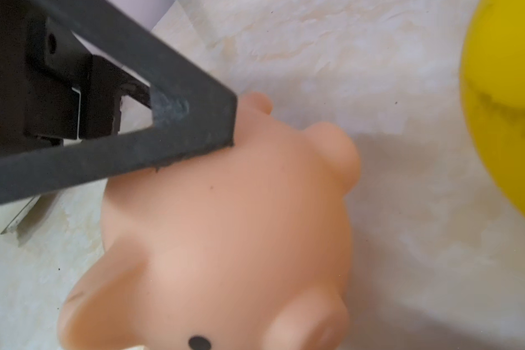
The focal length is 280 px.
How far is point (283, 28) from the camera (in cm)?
30.8
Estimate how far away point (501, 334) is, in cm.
10.9
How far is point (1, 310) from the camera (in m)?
0.335
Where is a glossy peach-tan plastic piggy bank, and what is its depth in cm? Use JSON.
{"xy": [215, 283], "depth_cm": 8.0}
